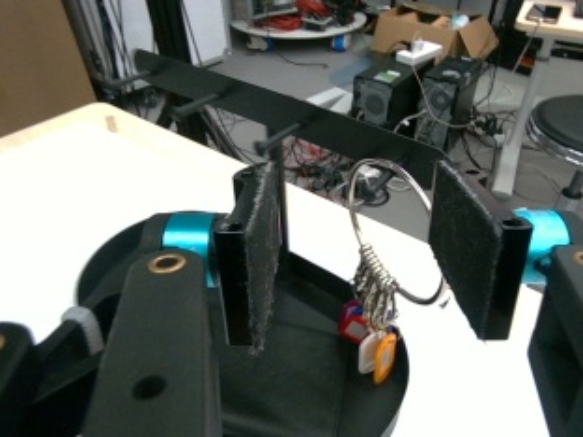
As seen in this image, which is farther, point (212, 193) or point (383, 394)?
point (212, 193)

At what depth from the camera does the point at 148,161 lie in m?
0.553

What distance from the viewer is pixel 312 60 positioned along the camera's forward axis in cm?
262.3

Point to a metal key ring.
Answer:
[372,174]

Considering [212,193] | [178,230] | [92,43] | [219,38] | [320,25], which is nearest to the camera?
[178,230]

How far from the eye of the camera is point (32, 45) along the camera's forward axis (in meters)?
1.665

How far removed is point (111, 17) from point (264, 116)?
3.663ft

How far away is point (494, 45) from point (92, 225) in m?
2.616

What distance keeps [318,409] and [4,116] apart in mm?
1922

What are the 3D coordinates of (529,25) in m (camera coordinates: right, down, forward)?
(0.623, -0.507, 1.007)

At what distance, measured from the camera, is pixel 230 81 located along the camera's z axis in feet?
0.869

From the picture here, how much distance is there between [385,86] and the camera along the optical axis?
4.775 feet

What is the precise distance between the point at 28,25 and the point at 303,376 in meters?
1.874

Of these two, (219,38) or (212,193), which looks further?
(219,38)

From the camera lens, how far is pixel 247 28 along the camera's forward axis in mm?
2751

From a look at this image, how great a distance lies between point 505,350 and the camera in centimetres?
31.8

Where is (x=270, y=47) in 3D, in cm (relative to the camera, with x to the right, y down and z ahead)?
(-14.4, -118.6, 282.3)

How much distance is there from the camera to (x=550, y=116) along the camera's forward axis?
0.873m
